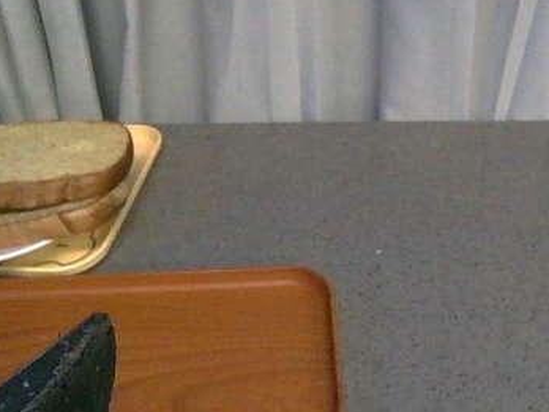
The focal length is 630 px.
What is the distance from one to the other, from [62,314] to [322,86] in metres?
0.354

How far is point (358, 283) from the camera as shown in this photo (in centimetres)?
46.9

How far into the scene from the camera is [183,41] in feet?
2.165

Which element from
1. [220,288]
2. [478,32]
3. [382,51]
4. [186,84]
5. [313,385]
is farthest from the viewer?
[186,84]

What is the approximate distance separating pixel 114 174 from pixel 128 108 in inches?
8.57

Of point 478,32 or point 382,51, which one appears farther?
point 382,51

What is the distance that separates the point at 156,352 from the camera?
1.391ft

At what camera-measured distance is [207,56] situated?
658 mm

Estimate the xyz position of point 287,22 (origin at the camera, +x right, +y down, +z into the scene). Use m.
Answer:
(0.014, -0.182, 0.620)

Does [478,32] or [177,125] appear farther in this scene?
[177,125]

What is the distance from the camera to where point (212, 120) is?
70.0 centimetres

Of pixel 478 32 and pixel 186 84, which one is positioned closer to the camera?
pixel 478 32

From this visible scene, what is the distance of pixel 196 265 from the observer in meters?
0.499

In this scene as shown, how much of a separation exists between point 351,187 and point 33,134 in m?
0.276

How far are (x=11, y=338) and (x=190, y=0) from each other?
0.361 metres

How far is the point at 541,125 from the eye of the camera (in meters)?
0.653

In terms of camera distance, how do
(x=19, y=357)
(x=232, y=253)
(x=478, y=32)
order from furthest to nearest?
1. (x=478, y=32)
2. (x=232, y=253)
3. (x=19, y=357)

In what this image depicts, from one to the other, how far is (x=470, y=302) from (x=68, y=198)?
309 mm

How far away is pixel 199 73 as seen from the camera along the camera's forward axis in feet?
2.221

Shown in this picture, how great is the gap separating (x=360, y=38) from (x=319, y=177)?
0.161 meters

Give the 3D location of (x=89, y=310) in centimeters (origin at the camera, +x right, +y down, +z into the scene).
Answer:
(-13.3, 7.5, 46.5)

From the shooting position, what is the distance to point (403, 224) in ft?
1.726

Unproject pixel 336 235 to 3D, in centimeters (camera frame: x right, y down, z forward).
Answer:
(5.2, 2.5, 51.9)
